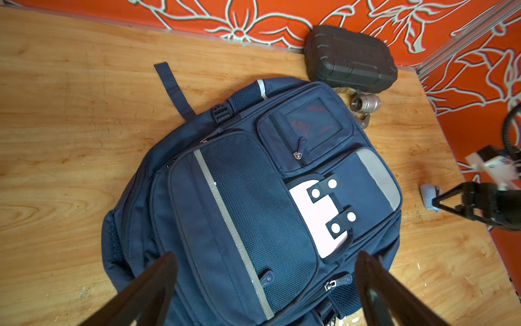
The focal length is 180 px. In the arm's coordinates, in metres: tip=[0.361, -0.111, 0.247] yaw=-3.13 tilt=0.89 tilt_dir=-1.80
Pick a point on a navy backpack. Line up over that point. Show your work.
Navy backpack: at (264, 191)
Where the gripper would land: (227, 248)
Offset right in the picture ≈ 0.053 m
Offset up in the picture ≈ 0.071 m
Picture right, in the arm's axes = (cos(yaw), sin(yaw)) = (cos(-3.13), sin(-3.13)) = (-1.000, -0.012)
Picture up, in the arm's axes = (-sin(yaw), cos(yaw)) = (0.012, -1.000)
Move = offset right × picture right + offset up × picture up = 0.053 × (-1.000, -0.012) + 0.071 × (0.012, -1.000) = (-0.052, -0.072) m
New position = tip + move = (0.361, -0.111) + (-0.052, -0.072) = (0.309, -0.183) m
Distance to move = √((-0.052)² + (-0.072)²) = 0.089 m
Already lined up (within 0.02 m)? 0.089 ≥ 0.02, so no
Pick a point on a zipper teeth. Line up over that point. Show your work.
Zipper teeth: at (302, 163)
Where the gripper would land: (227, 248)
Offset right in the picture ≈ 0.126 m
Offset up in the picture ≈ 0.125 m
Picture right, in the arm's axes = (cos(yaw), sin(yaw)) = (cos(-3.13), sin(-3.13)) = (-1.000, -0.012)
Picture up, in the arm's axes = (-sin(yaw), cos(yaw)) = (0.012, -1.000)
Move = offset right × picture right + offset up × picture up = 0.126 × (-1.000, -0.012) + 0.125 × (0.012, -1.000) = (-0.124, -0.127) m
New position = tip + move = (0.361, -0.111) + (-0.124, -0.127) = (0.237, -0.238) m
Distance to move = √((-0.124)² + (-0.127)²) = 0.177 m
Already lined up (within 0.02 m)? 0.177 ≥ 0.02, so no
